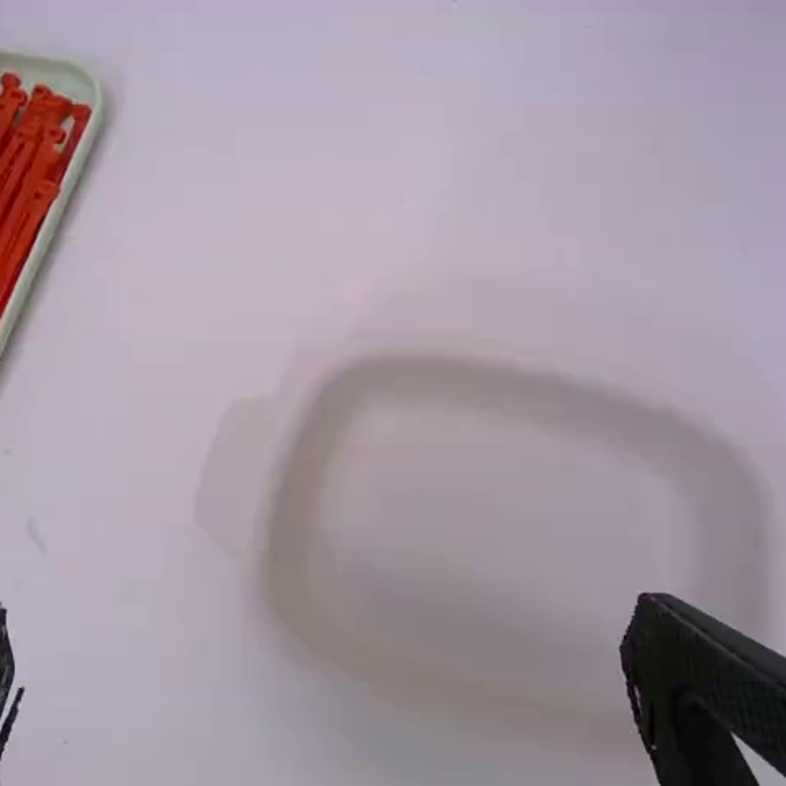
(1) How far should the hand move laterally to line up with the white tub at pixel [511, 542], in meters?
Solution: Looks like 0.081 m to the right.
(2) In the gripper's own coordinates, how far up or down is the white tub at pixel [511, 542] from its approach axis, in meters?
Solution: Shift 0.100 m down.
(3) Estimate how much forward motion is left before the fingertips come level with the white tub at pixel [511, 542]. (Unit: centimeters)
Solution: Estimated 14.8 cm.
